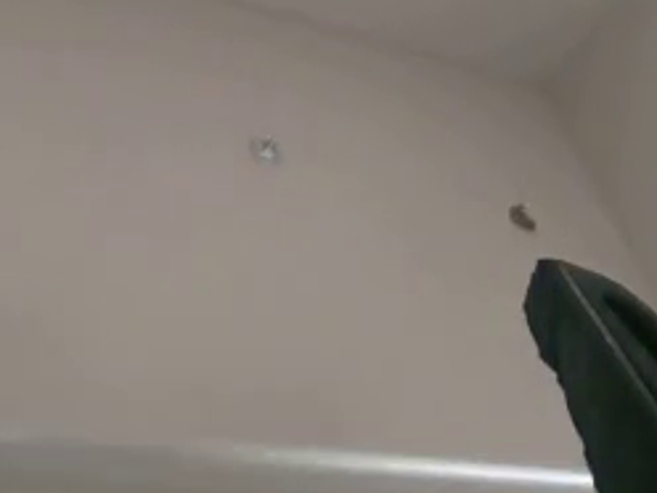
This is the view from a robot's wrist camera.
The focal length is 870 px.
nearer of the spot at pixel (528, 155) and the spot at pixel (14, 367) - The spot at pixel (14, 367)
